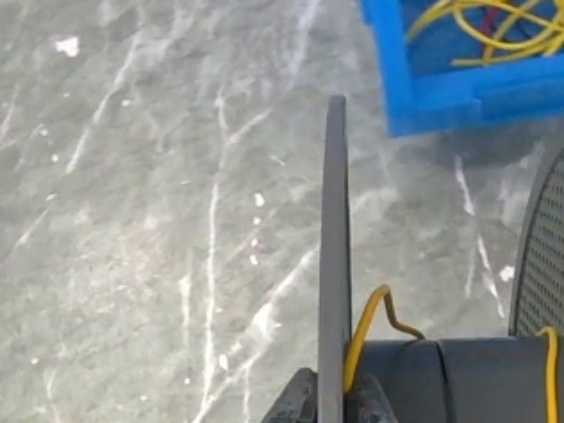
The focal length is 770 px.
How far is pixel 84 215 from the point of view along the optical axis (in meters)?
0.410

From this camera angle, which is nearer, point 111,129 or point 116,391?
point 116,391

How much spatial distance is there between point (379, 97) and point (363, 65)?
20mm

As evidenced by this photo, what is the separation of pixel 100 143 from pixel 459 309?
0.204 meters

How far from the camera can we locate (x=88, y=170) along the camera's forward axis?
1.365 feet

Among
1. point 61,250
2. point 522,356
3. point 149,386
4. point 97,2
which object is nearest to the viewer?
point 522,356

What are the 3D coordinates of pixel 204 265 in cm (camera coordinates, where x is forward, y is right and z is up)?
(39.2, -3.8, -2.7)

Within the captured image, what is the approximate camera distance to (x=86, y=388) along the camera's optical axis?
1.267ft

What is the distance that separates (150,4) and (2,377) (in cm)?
20.9

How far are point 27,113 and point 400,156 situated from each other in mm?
198

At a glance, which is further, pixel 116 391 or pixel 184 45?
pixel 184 45

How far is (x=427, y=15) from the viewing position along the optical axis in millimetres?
363

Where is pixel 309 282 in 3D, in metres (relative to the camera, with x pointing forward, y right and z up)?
(0.380, 0.014, -0.036)

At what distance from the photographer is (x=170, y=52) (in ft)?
1.397

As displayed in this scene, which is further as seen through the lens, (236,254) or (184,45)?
(184,45)

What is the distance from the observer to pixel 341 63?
407mm

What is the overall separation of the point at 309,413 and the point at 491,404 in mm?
62

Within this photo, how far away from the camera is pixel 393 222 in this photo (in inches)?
14.97

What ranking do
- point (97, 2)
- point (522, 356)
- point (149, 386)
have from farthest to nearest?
point (97, 2) > point (149, 386) > point (522, 356)

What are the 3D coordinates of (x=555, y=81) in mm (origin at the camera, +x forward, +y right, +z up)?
(330, 119, 57)

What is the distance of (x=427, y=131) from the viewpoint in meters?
0.356

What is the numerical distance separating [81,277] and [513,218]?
8.58 inches

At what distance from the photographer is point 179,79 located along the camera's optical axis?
421 millimetres
